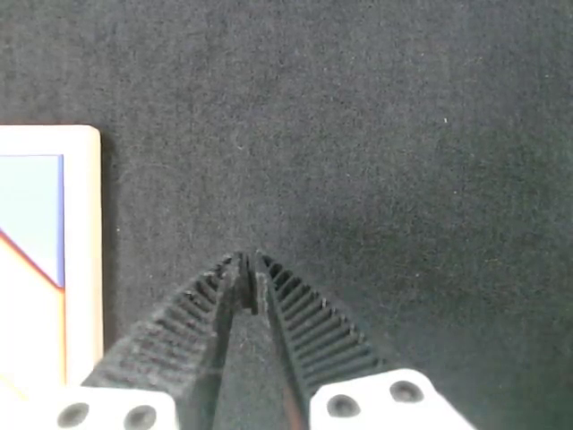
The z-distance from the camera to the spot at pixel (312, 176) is 16 cm.
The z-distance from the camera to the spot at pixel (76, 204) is 15 cm.
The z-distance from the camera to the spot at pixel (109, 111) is 16 cm.
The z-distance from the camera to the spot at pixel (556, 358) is 15 cm.
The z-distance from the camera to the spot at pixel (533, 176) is 15 cm.
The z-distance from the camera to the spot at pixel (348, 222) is 15 cm.
